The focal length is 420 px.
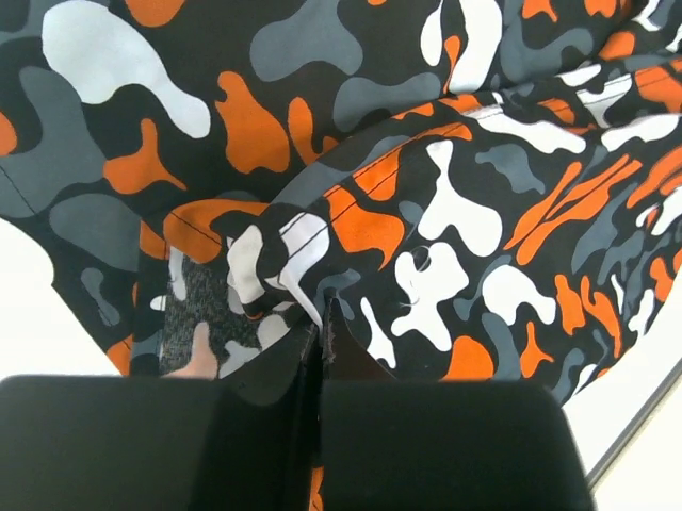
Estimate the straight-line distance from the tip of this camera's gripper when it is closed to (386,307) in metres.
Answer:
0.034

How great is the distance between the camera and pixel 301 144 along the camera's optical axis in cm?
16.9

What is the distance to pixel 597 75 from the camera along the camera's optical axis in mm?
213

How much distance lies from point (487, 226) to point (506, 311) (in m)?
0.053

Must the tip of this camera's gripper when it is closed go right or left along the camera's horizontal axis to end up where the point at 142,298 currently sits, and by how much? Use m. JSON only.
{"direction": "left", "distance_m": 0.069}

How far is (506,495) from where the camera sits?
29mm

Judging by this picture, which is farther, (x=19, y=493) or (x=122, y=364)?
(x=122, y=364)

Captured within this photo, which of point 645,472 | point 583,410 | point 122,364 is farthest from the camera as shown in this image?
point 645,472

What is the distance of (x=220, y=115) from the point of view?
0.505 ft

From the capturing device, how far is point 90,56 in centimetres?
13.2

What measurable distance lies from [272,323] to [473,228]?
9.8 centimetres

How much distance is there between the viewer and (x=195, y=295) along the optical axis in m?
0.157

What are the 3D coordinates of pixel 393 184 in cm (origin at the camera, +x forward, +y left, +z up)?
(15.8, -2.0, 2.8)

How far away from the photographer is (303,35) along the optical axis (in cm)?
15.6

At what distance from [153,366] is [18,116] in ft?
0.317

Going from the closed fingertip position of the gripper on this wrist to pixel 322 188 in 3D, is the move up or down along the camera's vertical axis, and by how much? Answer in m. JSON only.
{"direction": "up", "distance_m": 0.041}

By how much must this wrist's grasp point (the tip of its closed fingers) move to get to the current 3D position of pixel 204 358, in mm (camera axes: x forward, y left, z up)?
(9, 46, -21)

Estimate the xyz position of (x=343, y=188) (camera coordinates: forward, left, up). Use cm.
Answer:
(14.7, -0.1, 2.5)

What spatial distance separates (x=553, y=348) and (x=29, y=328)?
250mm

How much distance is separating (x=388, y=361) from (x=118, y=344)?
10.5 centimetres

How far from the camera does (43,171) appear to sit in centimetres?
13.5

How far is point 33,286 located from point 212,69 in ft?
0.340

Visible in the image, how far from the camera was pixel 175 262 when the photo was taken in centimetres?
15.8

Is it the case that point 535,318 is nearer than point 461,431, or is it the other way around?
point 461,431

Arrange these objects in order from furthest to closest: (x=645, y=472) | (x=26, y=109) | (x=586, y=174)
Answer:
1. (x=645, y=472)
2. (x=586, y=174)
3. (x=26, y=109)

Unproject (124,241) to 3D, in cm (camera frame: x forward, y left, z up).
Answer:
(15.3, 8.0, 0.7)
